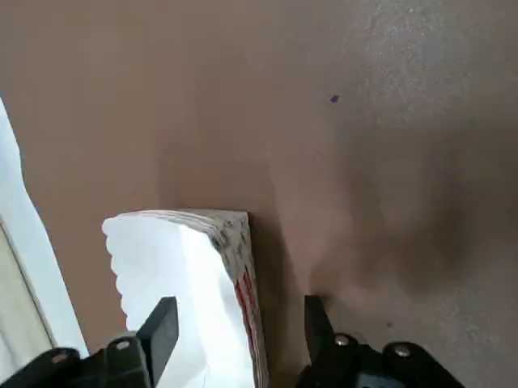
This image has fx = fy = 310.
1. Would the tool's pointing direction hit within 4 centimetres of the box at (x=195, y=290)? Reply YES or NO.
YES
